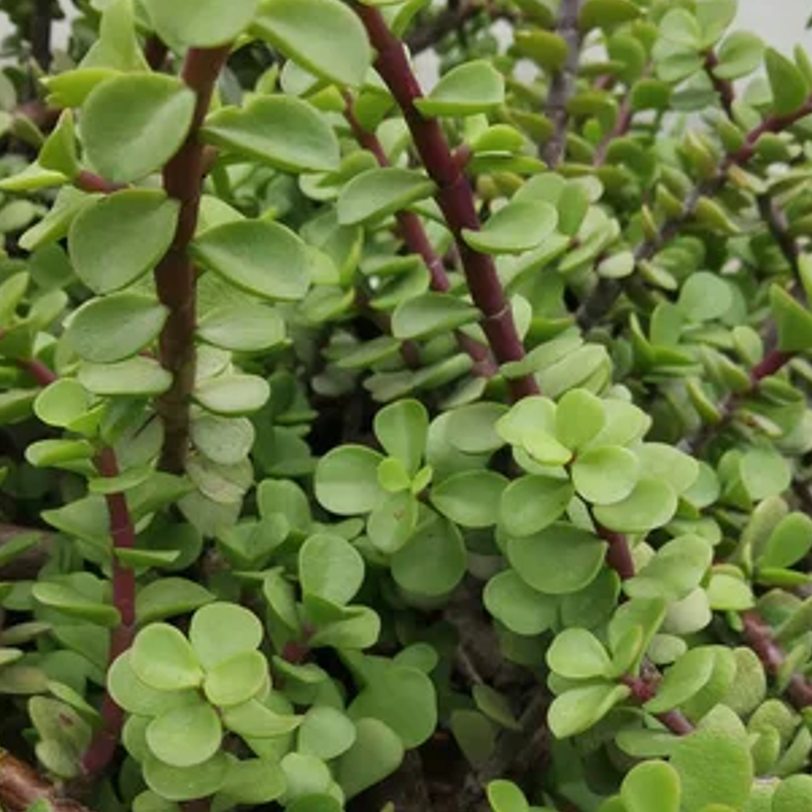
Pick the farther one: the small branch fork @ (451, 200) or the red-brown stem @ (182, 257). I think the small branch fork.
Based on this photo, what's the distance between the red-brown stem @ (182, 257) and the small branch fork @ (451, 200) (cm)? 6.3 cm
